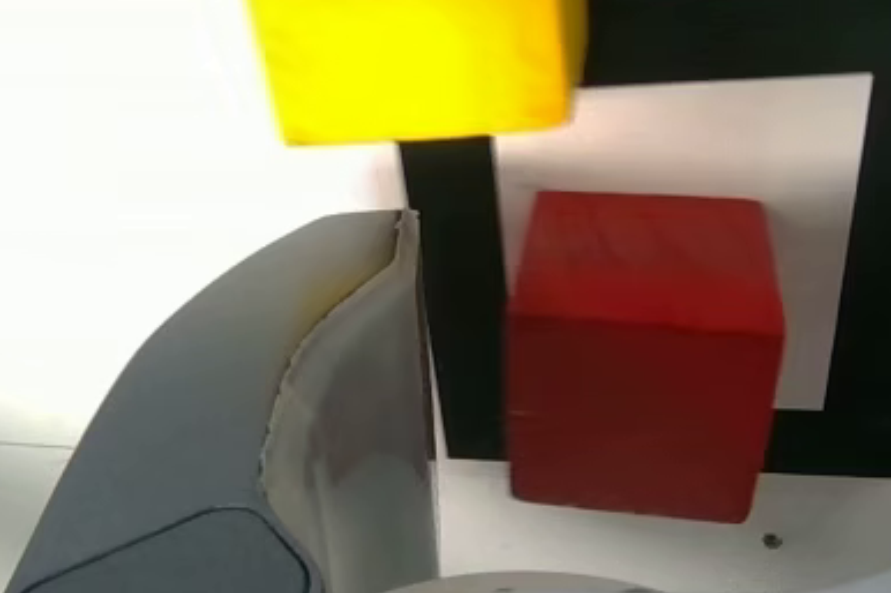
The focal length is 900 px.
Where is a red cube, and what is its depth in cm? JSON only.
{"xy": [647, 303], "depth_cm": 13.8}
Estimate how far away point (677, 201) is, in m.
0.159
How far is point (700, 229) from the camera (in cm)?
15.2
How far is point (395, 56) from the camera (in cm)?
11.4
